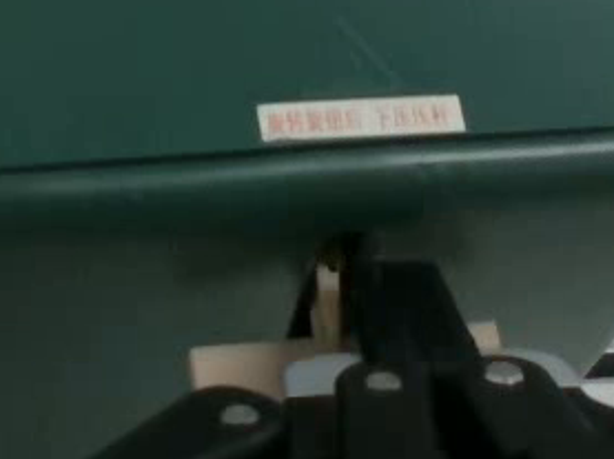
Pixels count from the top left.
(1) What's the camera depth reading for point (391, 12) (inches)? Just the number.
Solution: 8.2
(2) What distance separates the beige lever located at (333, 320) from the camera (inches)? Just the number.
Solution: 8.0
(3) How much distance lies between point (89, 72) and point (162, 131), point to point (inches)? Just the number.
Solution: 0.6
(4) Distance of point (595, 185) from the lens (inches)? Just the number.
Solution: 8.1
